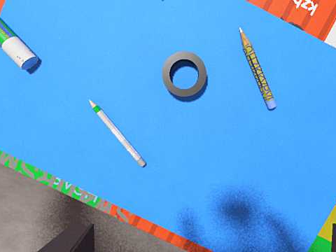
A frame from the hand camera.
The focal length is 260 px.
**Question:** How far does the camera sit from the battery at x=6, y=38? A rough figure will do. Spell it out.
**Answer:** Twenty-nine centimetres

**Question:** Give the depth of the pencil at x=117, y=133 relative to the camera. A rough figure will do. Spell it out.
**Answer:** Thirty centimetres

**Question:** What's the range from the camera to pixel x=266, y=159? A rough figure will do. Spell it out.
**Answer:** Thirty centimetres

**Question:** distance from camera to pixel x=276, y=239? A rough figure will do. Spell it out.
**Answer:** Thirty-two centimetres

